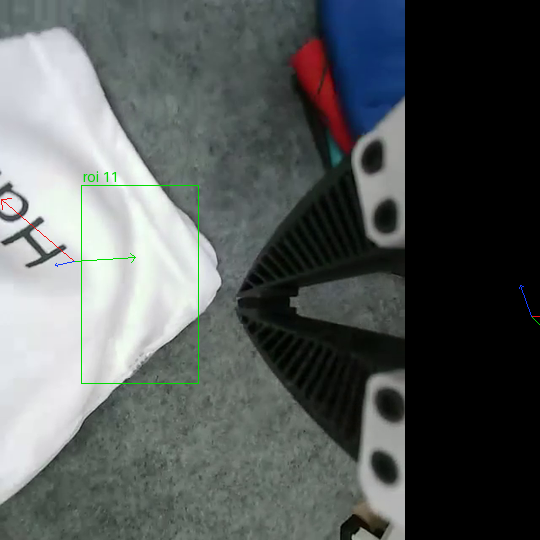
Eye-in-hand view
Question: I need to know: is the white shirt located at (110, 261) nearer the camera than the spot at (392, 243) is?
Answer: Nope

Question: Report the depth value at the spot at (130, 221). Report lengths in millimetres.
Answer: 192

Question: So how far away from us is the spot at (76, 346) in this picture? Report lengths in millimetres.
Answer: 180

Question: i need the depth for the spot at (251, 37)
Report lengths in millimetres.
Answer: 224

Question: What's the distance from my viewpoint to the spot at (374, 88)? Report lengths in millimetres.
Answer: 198

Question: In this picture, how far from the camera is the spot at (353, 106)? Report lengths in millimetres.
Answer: 195

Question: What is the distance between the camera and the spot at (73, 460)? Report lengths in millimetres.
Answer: 180

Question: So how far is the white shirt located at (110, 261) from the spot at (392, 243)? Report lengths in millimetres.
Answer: 139

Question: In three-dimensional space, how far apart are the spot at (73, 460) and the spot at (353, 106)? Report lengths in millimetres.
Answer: 220

